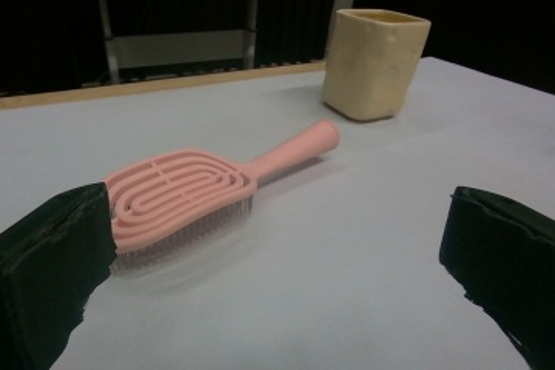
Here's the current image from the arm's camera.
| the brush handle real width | 2.1 cm |
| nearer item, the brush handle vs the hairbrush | the hairbrush |
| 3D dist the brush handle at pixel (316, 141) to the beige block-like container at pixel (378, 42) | 14.1 cm |
